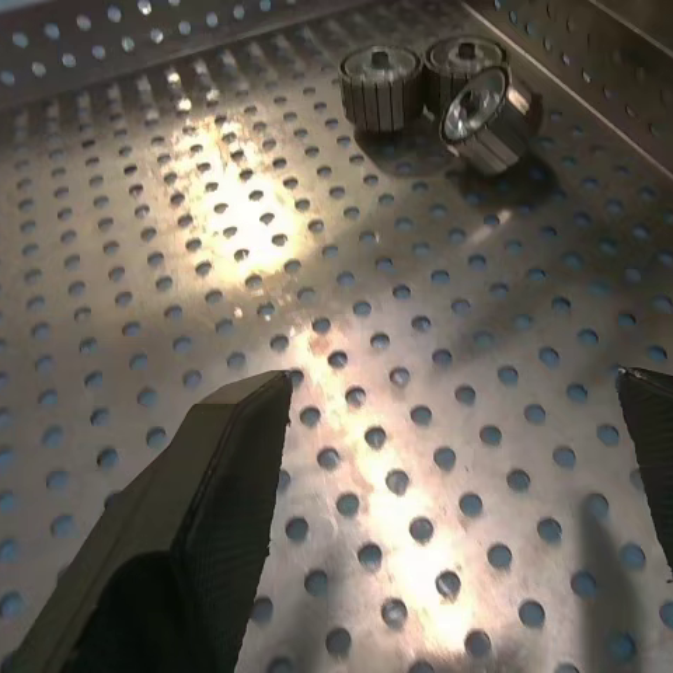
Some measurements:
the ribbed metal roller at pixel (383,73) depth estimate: 24 cm
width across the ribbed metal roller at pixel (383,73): 4 cm
